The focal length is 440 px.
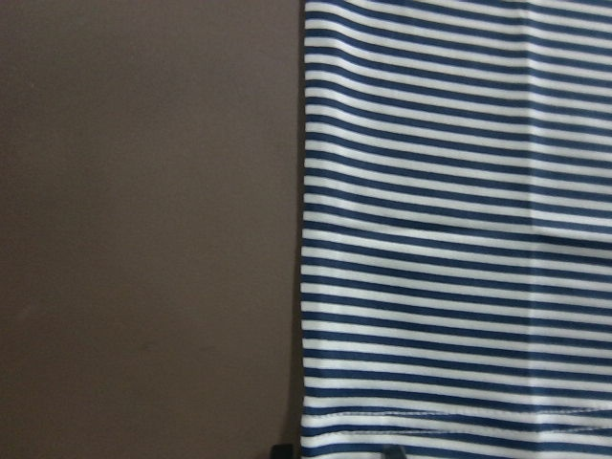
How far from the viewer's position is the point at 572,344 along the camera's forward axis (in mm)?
169

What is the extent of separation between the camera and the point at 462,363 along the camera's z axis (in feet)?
0.55

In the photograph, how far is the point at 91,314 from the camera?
6.30 inches

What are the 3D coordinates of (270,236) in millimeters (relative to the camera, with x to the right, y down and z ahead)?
(-13, 2, 165)

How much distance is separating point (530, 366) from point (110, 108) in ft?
0.60

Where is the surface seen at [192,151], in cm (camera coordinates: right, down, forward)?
(-4.2, -3.0, 16.4)

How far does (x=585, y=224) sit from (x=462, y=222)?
0.160 ft

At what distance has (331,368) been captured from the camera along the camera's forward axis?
16.4 cm

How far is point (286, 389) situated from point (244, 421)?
1.9cm

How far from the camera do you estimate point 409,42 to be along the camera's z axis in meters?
0.17

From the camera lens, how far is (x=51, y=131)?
161mm

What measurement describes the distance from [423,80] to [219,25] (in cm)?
8.0

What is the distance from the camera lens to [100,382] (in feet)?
0.52

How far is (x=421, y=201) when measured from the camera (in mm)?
168

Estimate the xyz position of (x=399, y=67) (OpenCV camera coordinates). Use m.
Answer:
(0.036, -0.063, 0.171)

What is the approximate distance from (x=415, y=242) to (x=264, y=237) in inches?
2.23

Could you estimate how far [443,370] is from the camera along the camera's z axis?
16.6 cm

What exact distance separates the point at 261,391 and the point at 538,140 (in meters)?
0.14
